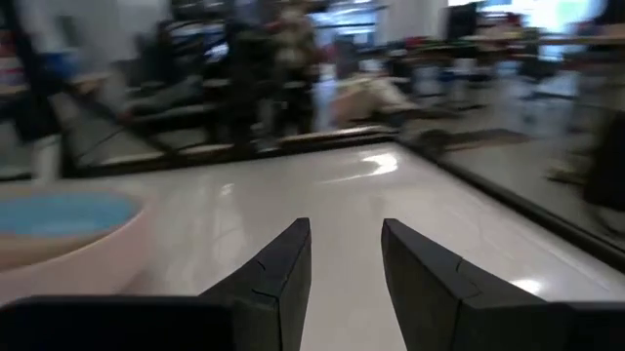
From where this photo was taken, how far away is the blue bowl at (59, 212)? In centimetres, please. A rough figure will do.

34 centimetres.

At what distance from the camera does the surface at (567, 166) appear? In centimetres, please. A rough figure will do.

241 centimetres.

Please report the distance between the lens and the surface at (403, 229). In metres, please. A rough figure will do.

0.10 metres.

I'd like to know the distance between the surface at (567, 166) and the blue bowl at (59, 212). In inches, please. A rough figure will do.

119 inches.

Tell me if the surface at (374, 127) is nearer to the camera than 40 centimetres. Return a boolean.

False

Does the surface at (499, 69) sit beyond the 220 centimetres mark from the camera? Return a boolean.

True

